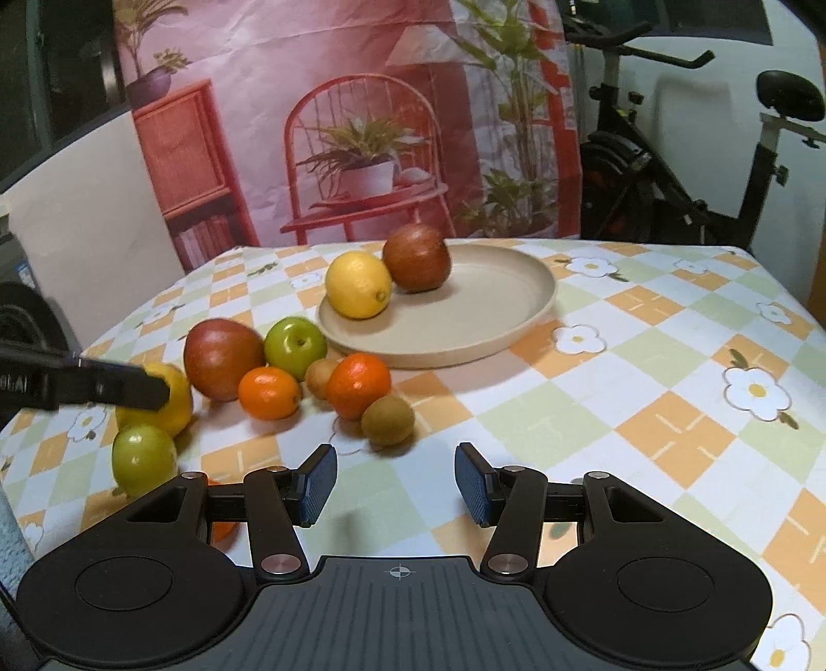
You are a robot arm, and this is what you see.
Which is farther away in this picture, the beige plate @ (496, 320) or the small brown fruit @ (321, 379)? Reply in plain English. The beige plate lies farther out.
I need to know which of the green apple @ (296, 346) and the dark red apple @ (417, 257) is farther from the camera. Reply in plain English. That would be the dark red apple.
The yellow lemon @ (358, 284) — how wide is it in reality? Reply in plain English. Somewhere near 5.6 centimeters.
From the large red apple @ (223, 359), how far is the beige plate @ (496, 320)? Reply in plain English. roughly 20.1 centimeters
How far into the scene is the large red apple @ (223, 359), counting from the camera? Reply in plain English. Estimated at 24.1 centimeters.
